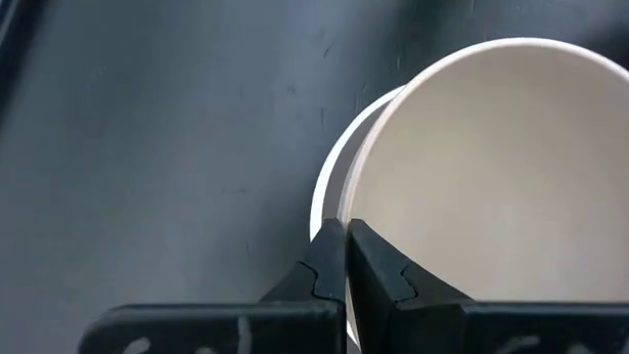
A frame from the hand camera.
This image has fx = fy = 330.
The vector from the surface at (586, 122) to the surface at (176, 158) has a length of twenty-four centimetres.
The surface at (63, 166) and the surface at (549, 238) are thirty-one centimetres apart.
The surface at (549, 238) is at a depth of sixteen centimetres.
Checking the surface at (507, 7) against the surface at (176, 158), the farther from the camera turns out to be the surface at (507, 7).
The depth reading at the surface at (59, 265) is twenty-three centimetres.
